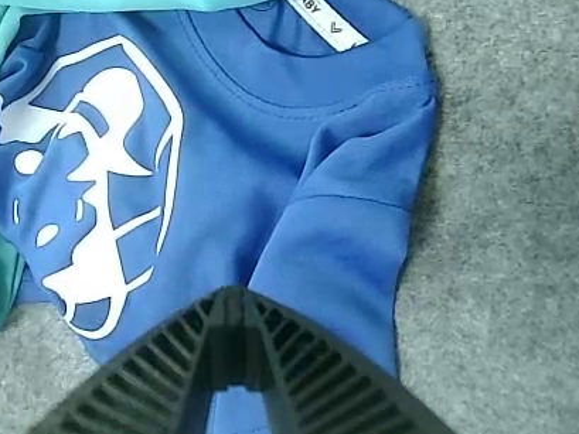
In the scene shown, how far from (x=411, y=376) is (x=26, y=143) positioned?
18.3 cm

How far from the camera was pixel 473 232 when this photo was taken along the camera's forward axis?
0.22 meters

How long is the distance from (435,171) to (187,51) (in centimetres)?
11.4

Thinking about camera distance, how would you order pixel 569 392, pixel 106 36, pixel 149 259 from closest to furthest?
pixel 569 392 < pixel 149 259 < pixel 106 36

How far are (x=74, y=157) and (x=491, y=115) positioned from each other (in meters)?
0.16

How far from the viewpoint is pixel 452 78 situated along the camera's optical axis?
0.23 meters

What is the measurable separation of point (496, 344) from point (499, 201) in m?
0.05

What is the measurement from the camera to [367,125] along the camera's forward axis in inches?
8.97

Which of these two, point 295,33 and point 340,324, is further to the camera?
point 295,33

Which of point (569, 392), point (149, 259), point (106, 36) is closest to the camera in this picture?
point (569, 392)

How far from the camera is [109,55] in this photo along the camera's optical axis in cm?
27.3

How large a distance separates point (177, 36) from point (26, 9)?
6.5 centimetres

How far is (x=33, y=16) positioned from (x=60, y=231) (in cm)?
9.9

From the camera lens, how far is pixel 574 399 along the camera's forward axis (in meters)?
0.21

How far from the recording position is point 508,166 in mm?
222

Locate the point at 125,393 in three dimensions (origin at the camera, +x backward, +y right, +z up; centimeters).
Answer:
(-9.7, -2.5, -2.7)

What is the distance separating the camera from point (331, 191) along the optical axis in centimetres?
21.3

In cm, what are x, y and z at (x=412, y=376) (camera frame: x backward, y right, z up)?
(-22.7, 4.3, -5.6)

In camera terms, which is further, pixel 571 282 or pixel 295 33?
pixel 295 33

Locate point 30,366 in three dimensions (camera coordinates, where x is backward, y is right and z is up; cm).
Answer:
(-28.2, -11.4, -6.6)

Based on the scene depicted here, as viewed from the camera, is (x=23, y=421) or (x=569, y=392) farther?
(x=23, y=421)

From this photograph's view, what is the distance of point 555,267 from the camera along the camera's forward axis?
0.21 meters

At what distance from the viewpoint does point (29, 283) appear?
0.918 feet
